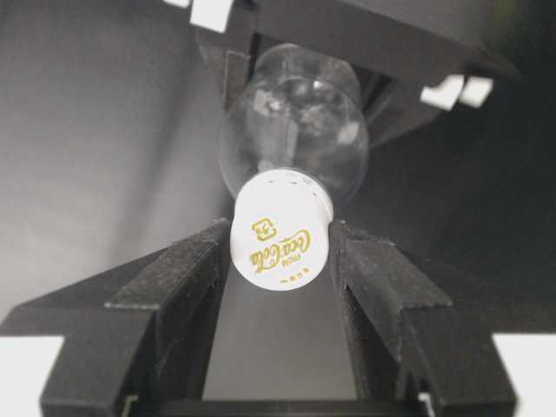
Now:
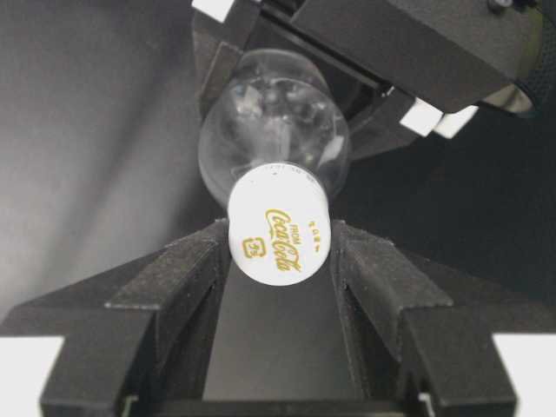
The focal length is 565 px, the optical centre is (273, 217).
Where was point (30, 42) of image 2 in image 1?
[64, 64]
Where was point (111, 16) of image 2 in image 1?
[132, 28]
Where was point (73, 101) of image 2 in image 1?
[109, 114]
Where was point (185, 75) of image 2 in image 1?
[208, 74]
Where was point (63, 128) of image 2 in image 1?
[104, 140]
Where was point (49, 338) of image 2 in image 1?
on the gripper
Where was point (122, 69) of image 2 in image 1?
[150, 78]
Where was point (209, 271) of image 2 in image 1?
on the gripper
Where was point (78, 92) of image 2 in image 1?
[113, 105]
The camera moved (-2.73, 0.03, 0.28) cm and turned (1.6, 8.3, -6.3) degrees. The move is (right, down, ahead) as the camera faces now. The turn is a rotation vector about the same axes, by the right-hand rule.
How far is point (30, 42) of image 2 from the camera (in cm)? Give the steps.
Match in image 1: (64, 64)
Lens distortion: small
With the camera's turn undone = (64, 64) rotated by (-1.6, -8.3, 6.3) degrees = (-14, 44)
Parallax in x = -14 - 30 = -44 px
Pixels from centre = -14 - 273 = -287 px
Depth = (focal length · move right - pixels from centre · move ahead) / parallax = (565 · (-2.73) - (-287) · 0.28) / (-44) = (-1542.45 - (-80.36)) / (-44) = -1462.09 / (-44) = 33.2 cm
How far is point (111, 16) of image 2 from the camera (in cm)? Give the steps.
Match in image 1: (132, 28)
Lens distortion: small
With the camera's turn undone = (132, 28) rotated by (-1.6, -8.3, 6.3) degrees = (65, 18)
Parallax in x = 65 - 111 = -46 px
Pixels from centre = 65 - 273 = -208 px
Depth = (focal length · move right - pixels from centre · move ahead) / parallax = (565 · (-2.73) - (-208) · 0.28) / (-46) = (-1542.45 - (-58.24)) / (-46) = -1484.21 / (-46) = 32.3 cm
